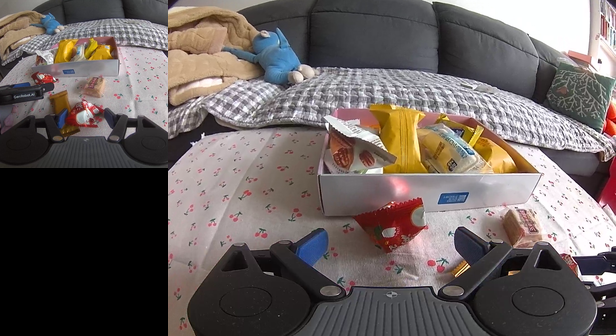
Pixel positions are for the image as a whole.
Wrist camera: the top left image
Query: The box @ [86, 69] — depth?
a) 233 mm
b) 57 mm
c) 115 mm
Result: a) 233 mm
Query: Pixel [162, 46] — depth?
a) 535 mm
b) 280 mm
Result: b) 280 mm
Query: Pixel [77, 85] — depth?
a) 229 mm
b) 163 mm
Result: a) 229 mm
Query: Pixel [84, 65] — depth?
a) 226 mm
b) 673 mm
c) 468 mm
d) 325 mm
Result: a) 226 mm
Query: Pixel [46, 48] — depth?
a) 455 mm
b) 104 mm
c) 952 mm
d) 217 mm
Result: a) 455 mm
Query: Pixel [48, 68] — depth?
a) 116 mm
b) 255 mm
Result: b) 255 mm
